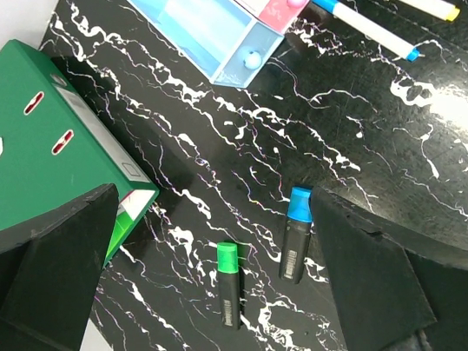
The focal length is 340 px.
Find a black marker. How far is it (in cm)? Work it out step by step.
Location: (299, 216)
Endpoints: (290, 280), (304, 189)
Size in pixels = sqrt((304 - 290)^2 + (280 - 189)^2) = 92 px
Actual size ≈ 10.3 cm
Depth = focal length * actual size / size in pixels = 340 * 10.3 / 92 = 38.1 cm
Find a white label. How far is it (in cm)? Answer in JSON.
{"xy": [115, 151], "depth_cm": 45.1}
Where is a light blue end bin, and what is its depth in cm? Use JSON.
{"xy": [220, 37], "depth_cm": 41.2}
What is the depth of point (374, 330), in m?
0.09
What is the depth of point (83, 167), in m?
0.42
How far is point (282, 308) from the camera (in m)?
0.39
